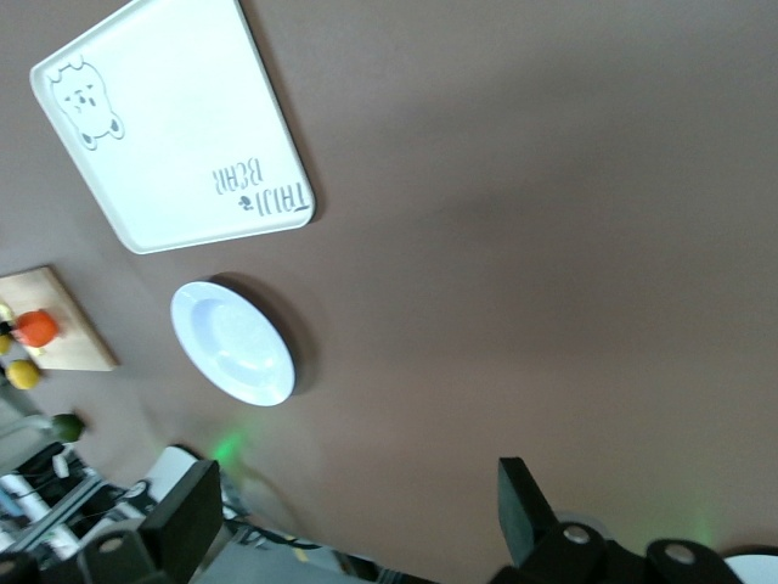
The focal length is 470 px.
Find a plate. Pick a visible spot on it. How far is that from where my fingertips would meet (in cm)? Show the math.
Where the fingertips would meet: pixel (361, 465), depth ≈ 16.4 cm
Plate: pixel (225, 335), depth ≈ 72.7 cm
Ahead = object depth - fingertip depth = 72.7 - 16.4 = 56.3 cm
Right of the fingertips ≈ -24.7 cm
Down from the fingertips ≈ 0.4 cm
Total distance = √(ahead² + right² + down²) = √(56.3² + (-24.7)² + 0.4²) = 61.5 cm
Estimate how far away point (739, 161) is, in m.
0.330
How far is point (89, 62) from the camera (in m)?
0.558
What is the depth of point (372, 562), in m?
0.936
